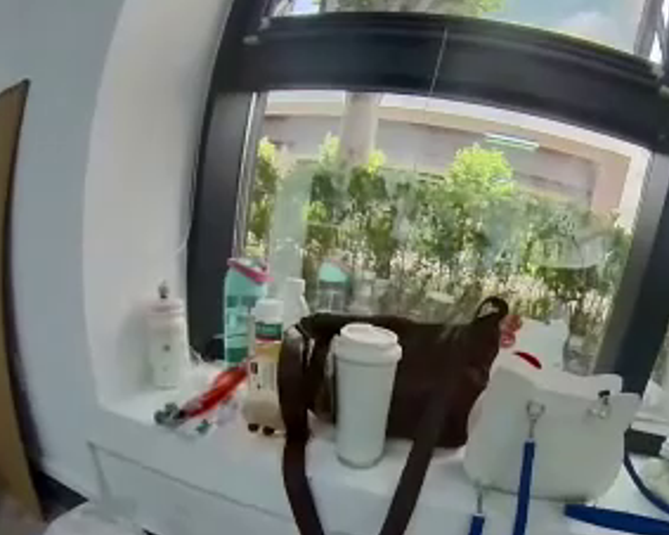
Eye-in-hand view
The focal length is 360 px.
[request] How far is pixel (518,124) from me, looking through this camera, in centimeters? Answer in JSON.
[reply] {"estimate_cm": 72.1}
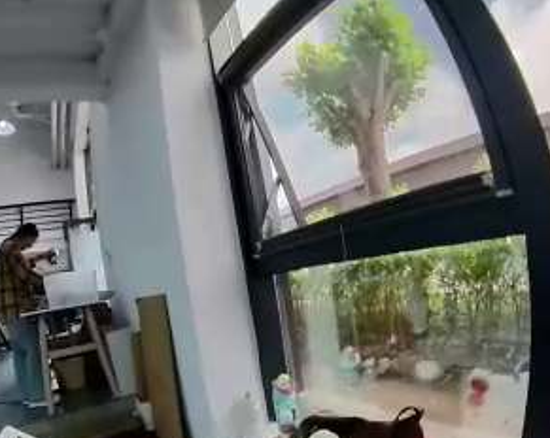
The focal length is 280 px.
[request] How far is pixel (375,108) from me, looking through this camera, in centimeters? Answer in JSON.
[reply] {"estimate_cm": 81.9}
